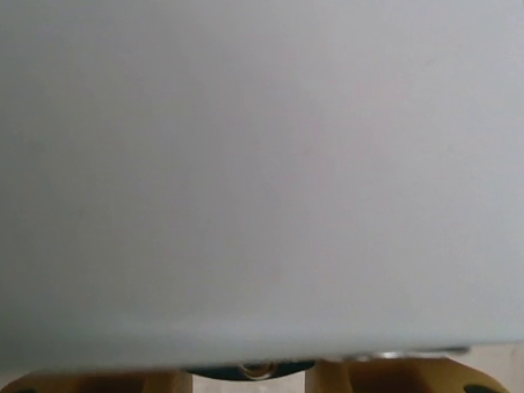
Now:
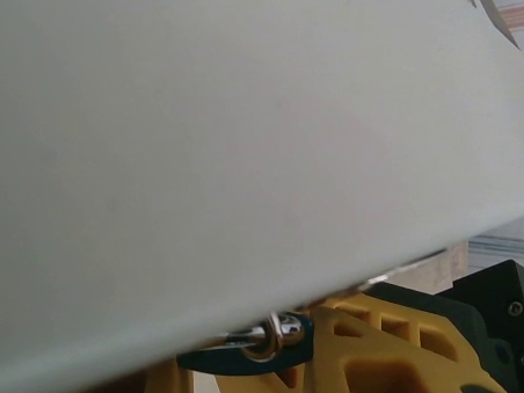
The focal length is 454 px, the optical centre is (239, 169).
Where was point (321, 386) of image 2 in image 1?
on the gripper
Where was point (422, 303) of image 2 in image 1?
moved
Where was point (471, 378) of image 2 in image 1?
on the gripper
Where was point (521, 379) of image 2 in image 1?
out of view
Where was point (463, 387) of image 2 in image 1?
on the gripper
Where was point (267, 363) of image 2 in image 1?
on the gripper
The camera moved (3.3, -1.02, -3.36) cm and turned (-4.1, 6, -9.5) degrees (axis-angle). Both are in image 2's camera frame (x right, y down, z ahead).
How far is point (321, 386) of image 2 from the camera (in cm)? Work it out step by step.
Match in image 1: it moves with the camera, so can't triangulate
Depth: about 6.4 cm
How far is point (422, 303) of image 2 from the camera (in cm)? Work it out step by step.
Match in image 1: it moved, so can't triangulate
Depth: about 12.3 cm
